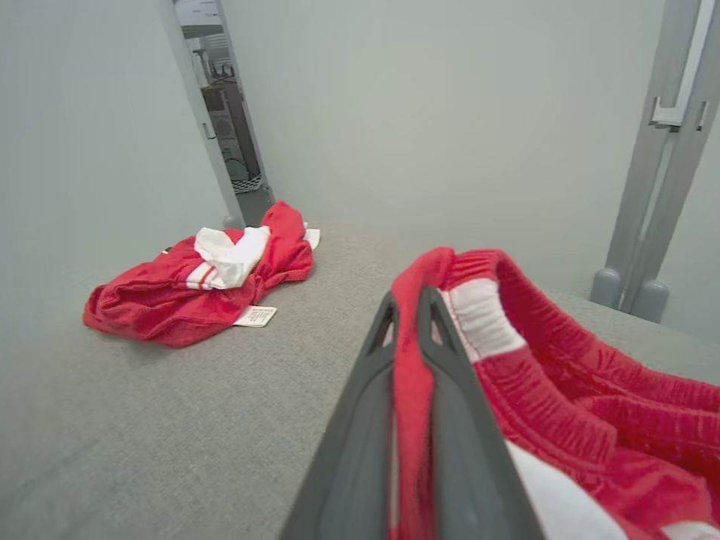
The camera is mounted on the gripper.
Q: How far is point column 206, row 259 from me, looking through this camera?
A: 0.381 m
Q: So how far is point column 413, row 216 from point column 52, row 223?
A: 0.693 m
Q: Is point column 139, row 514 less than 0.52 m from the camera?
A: Yes
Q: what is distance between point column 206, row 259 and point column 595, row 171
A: 0.536 m
